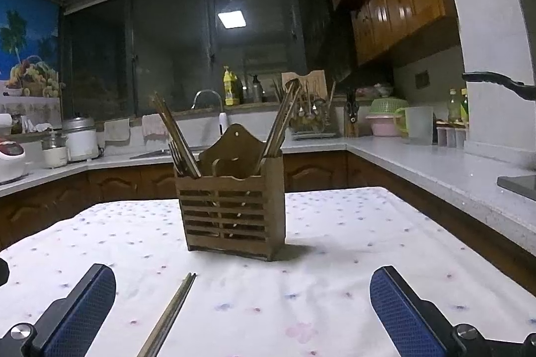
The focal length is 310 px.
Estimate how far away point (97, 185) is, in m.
1.61
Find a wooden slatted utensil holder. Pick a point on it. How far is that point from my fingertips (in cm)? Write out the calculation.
Where the fingertips would meet: at (243, 262), depth ≈ 12.9 cm
Wooden slatted utensil holder: at (227, 212), depth ≈ 41.7 cm
Ahead = object depth − fingertip depth = 41.7 − 12.9 = 28.8 cm
Right of the fingertips ≈ -1.9 cm
Down from the fingertips ≈ 1.1 cm
Distance = √(ahead² + right² + down²) = √(28.8² + (-1.9)² + 1.1²) = 28.9 cm
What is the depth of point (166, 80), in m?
2.19
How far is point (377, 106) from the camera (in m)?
1.68
